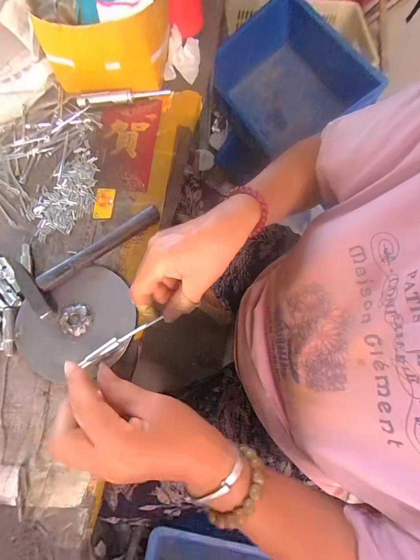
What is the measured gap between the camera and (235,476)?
0.23m

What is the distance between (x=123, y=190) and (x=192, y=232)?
0.16m

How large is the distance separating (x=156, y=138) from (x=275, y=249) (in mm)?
283

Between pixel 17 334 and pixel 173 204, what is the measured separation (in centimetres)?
23.9

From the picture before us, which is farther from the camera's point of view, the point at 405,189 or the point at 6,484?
the point at 6,484

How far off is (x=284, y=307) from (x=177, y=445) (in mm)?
189

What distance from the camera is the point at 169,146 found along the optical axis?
1.242ft

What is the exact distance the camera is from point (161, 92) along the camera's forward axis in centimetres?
38.9

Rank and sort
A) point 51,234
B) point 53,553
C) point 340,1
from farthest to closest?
point 340,1
point 51,234
point 53,553

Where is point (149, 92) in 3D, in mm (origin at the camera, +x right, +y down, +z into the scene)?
(-91, -280, 387)

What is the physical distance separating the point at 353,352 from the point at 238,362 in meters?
0.24

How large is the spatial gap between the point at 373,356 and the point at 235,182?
81.1 centimetres

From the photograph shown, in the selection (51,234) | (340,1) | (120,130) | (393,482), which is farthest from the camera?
(340,1)

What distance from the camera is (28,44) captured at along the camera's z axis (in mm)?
394

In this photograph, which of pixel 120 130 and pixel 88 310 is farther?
pixel 120 130

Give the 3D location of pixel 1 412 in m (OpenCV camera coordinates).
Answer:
(-0.214, 0.136, 0.266)

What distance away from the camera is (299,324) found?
0.30 metres

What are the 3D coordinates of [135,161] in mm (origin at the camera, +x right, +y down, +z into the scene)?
(-105, -166, 362)

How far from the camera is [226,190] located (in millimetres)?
942

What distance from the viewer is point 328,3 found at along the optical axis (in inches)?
43.54

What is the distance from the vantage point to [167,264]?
0.25 metres

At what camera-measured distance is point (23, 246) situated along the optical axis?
1.028 feet

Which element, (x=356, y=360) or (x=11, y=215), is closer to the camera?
(x=356, y=360)
